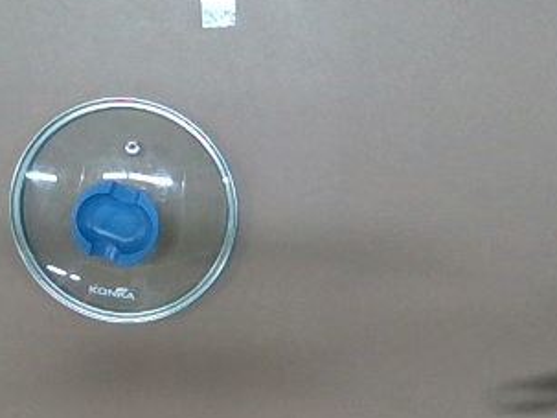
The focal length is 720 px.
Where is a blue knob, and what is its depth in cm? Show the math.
Location: (114, 216)
Edge pixels: (75, 208), (156, 237)
Size in pixels = √((156 - 75)² + (237 - 208)²) = 86 px
True size ≈ 6.1 cm
Distance from the camera = focal length × true size / size in pixels = 720 × 6.1 / 86 = 51.1 cm
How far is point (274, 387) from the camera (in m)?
0.583
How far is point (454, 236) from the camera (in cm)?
55.0
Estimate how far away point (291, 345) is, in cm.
57.3
